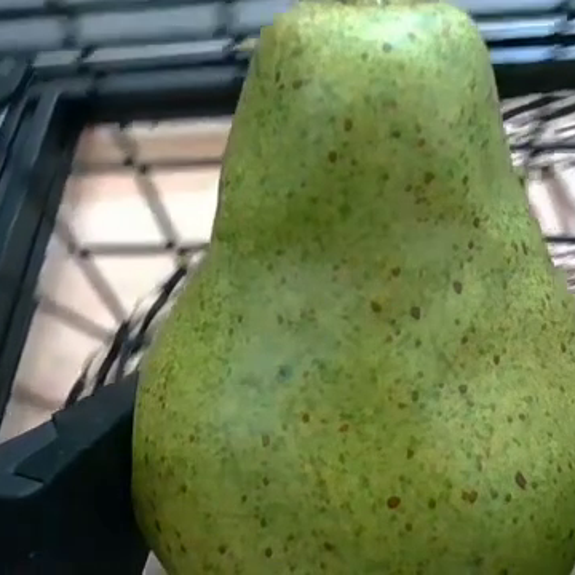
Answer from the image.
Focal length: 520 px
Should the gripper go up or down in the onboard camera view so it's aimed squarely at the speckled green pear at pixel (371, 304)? up
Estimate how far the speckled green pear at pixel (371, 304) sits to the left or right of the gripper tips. 0.4cm left
